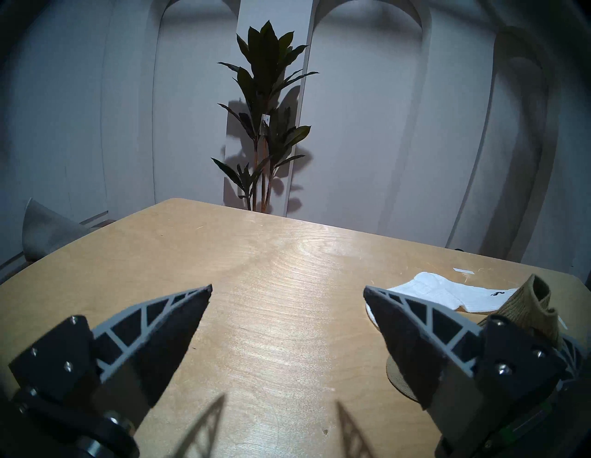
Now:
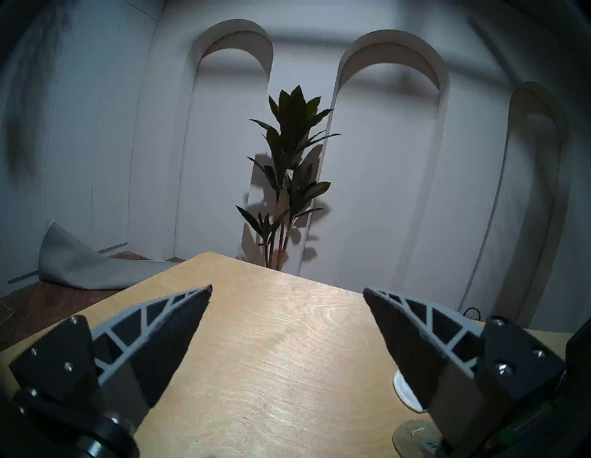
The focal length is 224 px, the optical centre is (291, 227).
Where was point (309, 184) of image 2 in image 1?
[288, 130]
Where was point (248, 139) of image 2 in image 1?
[218, 86]
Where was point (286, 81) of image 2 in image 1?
[255, 20]
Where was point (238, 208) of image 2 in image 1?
[215, 160]
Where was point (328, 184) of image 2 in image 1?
[308, 128]
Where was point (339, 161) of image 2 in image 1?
[319, 104]
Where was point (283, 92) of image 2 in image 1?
[251, 30]
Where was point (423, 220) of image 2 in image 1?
[407, 163]
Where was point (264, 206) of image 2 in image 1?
[243, 157]
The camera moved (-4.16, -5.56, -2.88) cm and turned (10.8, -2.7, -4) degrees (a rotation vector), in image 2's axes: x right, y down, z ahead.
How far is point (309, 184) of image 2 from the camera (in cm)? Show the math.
In image 1: (288, 130)
Lens distortion: small
With the camera's turn undone = (288, 130) rotated by (-10.8, 2.7, 4) degrees = (303, 177)
Parallax in y = 177 - 184 = -7 px, too small to triangulate
Estimated depth ≈ 163.7 cm
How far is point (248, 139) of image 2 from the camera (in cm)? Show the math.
In image 1: (218, 86)
Lens distortion: too large to triangulate
Estimated depth ≈ 187.4 cm
